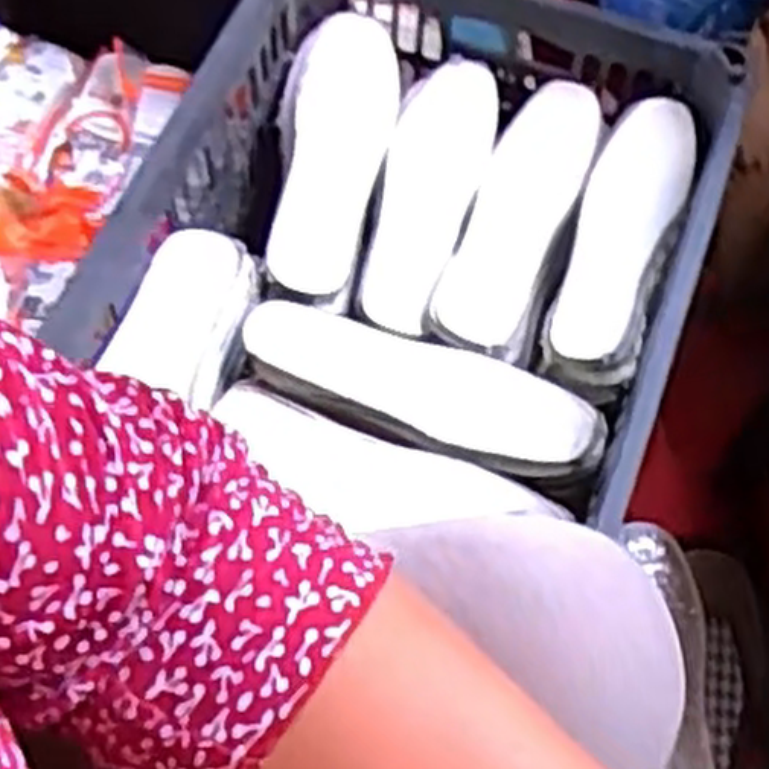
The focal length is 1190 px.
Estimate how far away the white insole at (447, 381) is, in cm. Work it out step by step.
Opposite edges: (241, 332), (603, 449)
Physical size ≈ 24.4 cm
Apparent size = sqrt((603 - 241)^2 + (449 - 332)^2) = 380 px
Depth = focal length * physical size / apparent size = 1190 * 24.4 / 380 = 76.4 cm
